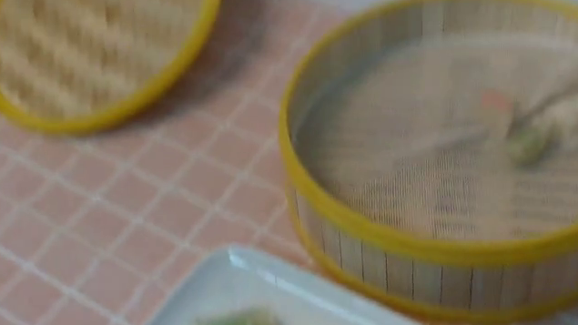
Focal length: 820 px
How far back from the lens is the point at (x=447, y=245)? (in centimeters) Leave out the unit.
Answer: 50.4
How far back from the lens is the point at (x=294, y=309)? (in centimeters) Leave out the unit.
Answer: 55.6
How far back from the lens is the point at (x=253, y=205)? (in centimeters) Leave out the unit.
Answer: 64.1
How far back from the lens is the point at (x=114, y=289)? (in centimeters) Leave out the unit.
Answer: 60.2
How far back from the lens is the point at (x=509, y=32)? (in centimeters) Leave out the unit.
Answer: 67.4
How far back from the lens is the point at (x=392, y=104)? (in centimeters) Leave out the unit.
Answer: 65.3
